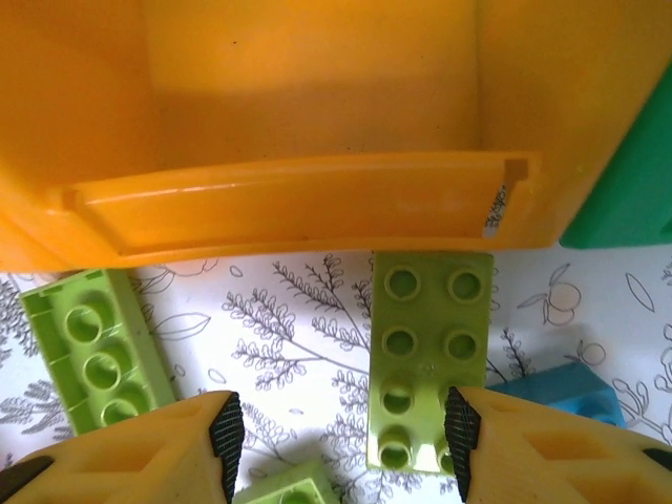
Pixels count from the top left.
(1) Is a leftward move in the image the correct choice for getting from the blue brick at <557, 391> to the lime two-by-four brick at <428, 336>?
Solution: Yes
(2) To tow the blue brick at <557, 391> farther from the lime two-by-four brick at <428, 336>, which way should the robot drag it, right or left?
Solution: Right
